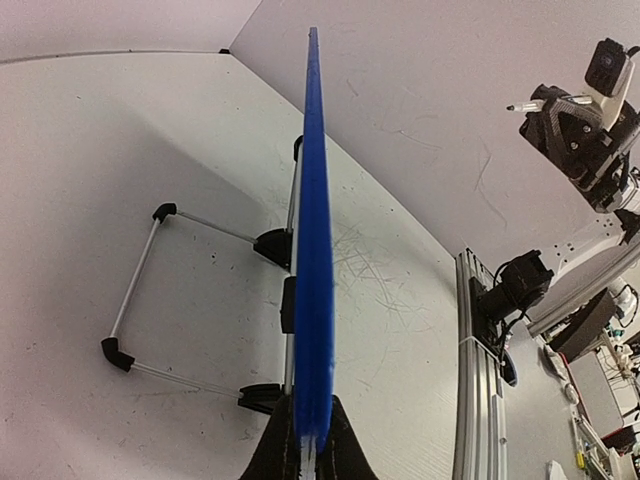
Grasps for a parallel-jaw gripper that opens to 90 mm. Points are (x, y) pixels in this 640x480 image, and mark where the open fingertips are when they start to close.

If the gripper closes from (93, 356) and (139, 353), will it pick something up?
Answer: Yes

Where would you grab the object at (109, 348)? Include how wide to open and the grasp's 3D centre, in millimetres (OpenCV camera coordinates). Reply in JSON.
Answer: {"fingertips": [[95, 330], [139, 380]], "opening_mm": 44, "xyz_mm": [-128, 80, 189]}

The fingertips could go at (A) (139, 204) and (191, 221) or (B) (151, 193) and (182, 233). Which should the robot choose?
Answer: B

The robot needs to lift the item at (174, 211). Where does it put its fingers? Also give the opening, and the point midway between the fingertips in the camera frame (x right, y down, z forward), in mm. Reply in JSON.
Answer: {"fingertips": [[156, 200], [176, 225]], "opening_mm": 33, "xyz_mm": [-135, -19, 296]}

